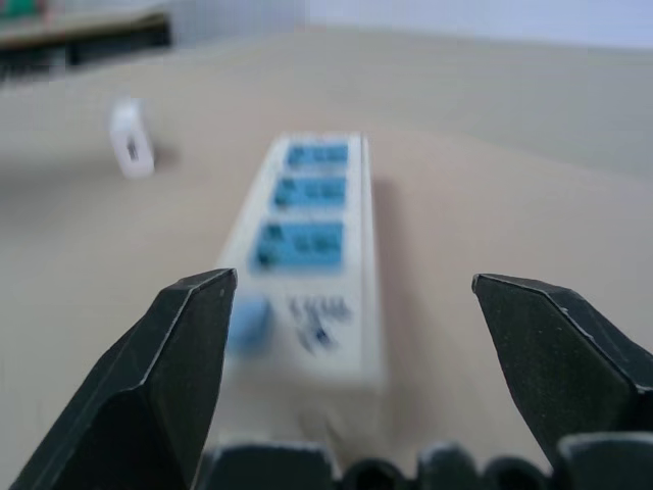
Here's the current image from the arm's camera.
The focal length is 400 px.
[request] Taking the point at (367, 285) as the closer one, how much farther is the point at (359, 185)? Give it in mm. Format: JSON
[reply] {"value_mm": 66}
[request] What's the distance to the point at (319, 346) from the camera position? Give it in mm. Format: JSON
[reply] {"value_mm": 112}
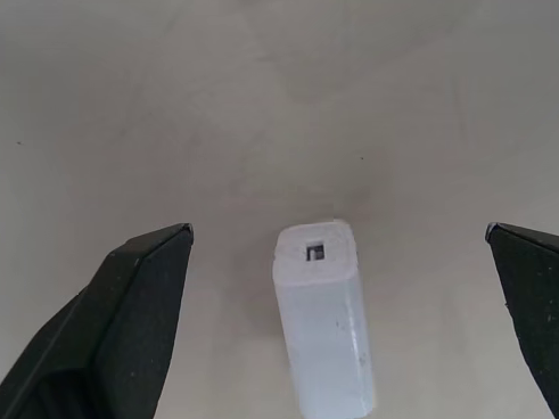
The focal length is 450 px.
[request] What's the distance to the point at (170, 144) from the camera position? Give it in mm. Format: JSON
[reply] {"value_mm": 136}
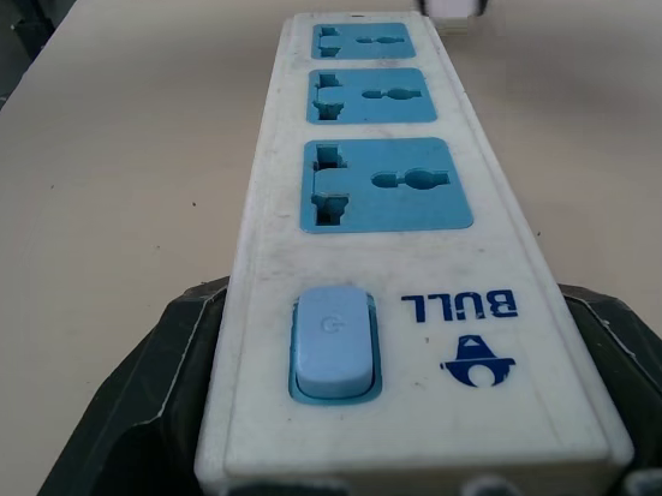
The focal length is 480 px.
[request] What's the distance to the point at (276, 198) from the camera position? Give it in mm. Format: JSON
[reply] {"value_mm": 91}
